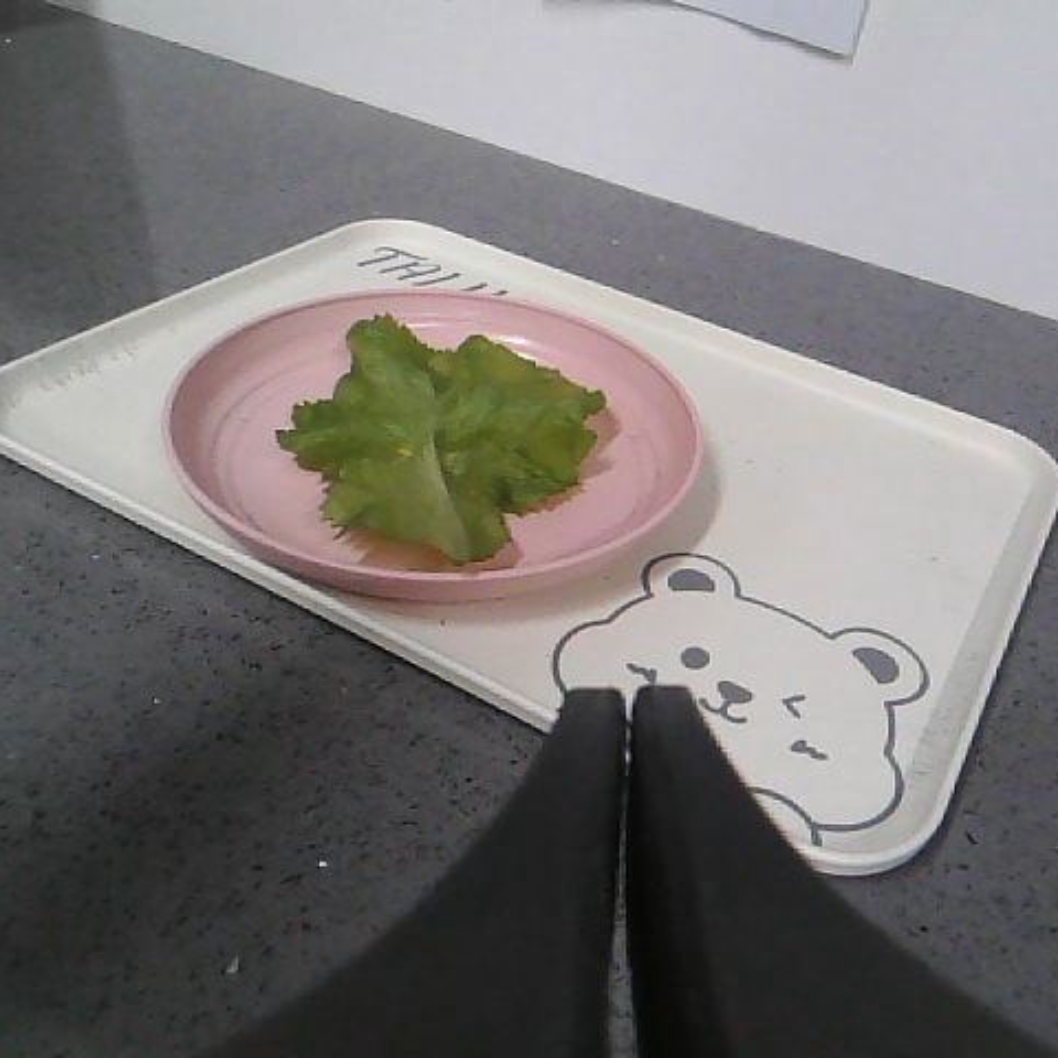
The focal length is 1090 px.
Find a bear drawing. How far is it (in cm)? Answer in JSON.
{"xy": [796, 699], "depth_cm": 35.8}
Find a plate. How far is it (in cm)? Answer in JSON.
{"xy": [239, 395], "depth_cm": 43.3}
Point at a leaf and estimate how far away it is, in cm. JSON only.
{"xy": [435, 441], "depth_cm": 39.2}
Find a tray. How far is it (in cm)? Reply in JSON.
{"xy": [836, 578], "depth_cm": 41.2}
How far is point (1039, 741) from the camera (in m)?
0.354
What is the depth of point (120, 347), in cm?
46.7
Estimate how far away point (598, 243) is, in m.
0.640
